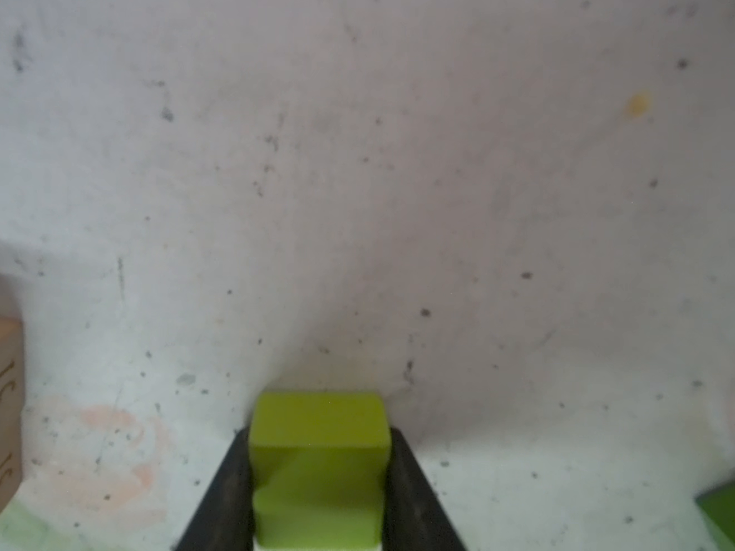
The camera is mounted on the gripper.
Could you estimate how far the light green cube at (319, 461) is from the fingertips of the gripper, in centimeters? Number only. 1.6
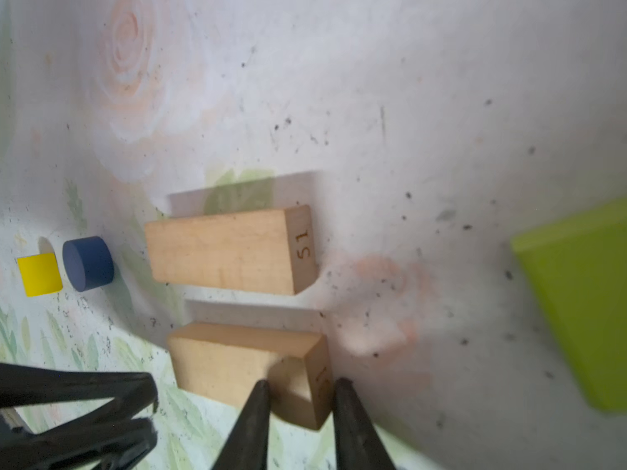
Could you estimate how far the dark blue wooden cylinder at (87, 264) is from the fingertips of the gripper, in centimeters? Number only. 14.3
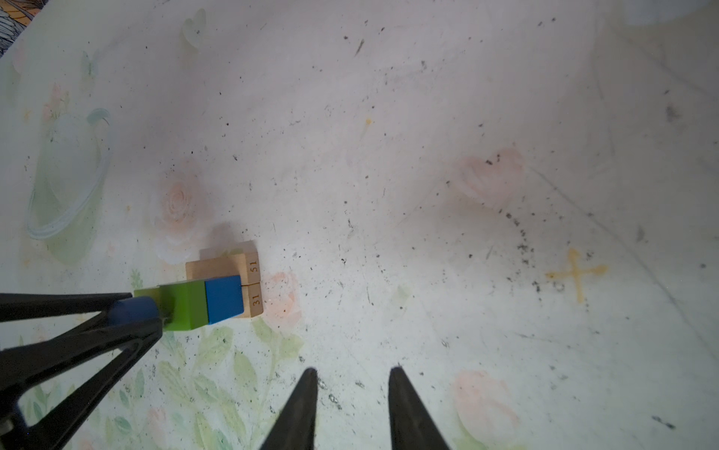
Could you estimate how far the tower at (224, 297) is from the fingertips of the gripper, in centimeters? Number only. 13.8
